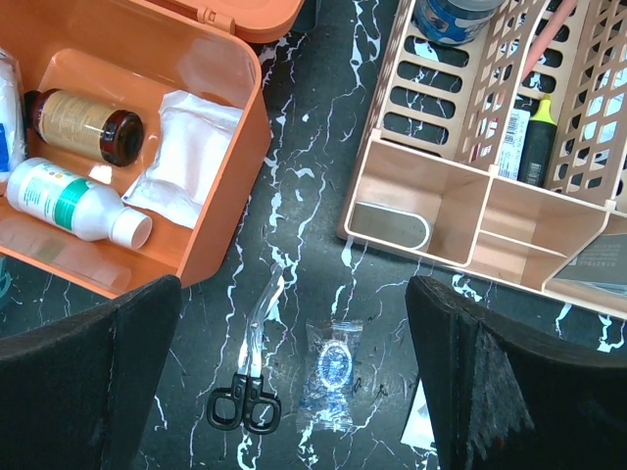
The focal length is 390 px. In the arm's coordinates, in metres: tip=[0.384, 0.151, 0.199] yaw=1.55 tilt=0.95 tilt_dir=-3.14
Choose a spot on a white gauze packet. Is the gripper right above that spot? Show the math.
White gauze packet: pixel (172, 188)
Spot straight below the gripper: (304, 271)
Error right in the image ≈ -0.102 m
Error up in the image ≈ 0.065 m
Image right, in the arm's axes = (cos(yaw), sin(yaw)) = (cos(1.55), sin(1.55)) = (0.021, 1.000)
Image up, in the arm's axes = (-sin(yaw), cos(yaw)) = (-1.000, 0.021)
Move = error right × image right + error up × image up = -0.102 × (0.021, 1.000) + 0.065 × (-1.000, 0.021) = (-0.067, -0.101) m
Goal = tip + move = (0.384, 0.151) + (-0.067, -0.101) = (0.317, 0.050) m
Distance to move = √((-0.067)² + (-0.101)²) = 0.121 m
Lined up (within 0.02 m)? 0.121 ≥ 0.02, so no
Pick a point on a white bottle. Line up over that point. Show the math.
White bottle: pixel (46, 191)
Spot straight below the gripper: (304, 271)
Error right in the image ≈ -0.188 m
Error up in the image ≈ 0.059 m
Image right, in the arm's axes = (cos(yaw), sin(yaw)) = (cos(1.55), sin(1.55)) = (0.021, 1.000)
Image up, in the arm's axes = (-sin(yaw), cos(yaw)) = (-1.000, 0.021)
Move = error right × image right + error up × image up = -0.188 × (0.021, 1.000) + 0.059 × (-1.000, 0.021) = (-0.063, -0.187) m
Goal = tip + move = (0.384, 0.151) + (-0.063, -0.187) = (0.321, -0.036) m
Distance to move = √((-0.063)² + (-0.187)²) = 0.197 m
Lined up before moving (within 0.02 m)? 0.197 ≥ 0.02, so no
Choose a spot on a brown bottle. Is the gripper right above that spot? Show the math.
Brown bottle: pixel (72, 122)
Spot straight below the gripper: (304, 271)
Error right in the image ≈ -0.170 m
Error up in the image ≈ 0.110 m
Image right, in the arm's axes = (cos(yaw), sin(yaw)) = (cos(1.55), sin(1.55)) = (0.021, 1.000)
Image up, in the arm's axes = (-sin(yaw), cos(yaw)) = (-1.000, 0.021)
Move = error right × image right + error up × image up = -0.170 × (0.021, 1.000) + 0.110 × (-1.000, 0.021) = (-0.114, -0.168) m
Goal = tip + move = (0.384, 0.151) + (-0.114, -0.168) = (0.270, -0.017) m
Distance to move = √((-0.114)² + (-0.168)²) = 0.203 m
Lined up (within 0.02 m)? 0.203 ≥ 0.02, so no
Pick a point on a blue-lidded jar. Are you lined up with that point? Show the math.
Blue-lidded jar: pixel (447, 22)
Spot straight below the gripper: (304, 271)
Error right in the image ≈ 0.114 m
Error up in the image ≈ 0.197 m
Image right, in the arm's axes = (cos(yaw), sin(yaw)) = (cos(1.55), sin(1.55)) = (0.021, 1.000)
Image up, in the arm's axes = (-sin(yaw), cos(yaw)) = (-1.000, 0.021)
Move = error right × image right + error up × image up = 0.114 × (0.021, 1.000) + 0.197 × (-1.000, 0.021) = (-0.195, 0.118) m
Goal = tip + move = (0.384, 0.151) + (-0.195, 0.118) = (0.189, 0.269) m
Distance to move = √((-0.195)² + 0.118²) = 0.228 m
Lined up (within 0.02 m)? 0.228 ≥ 0.02, so no
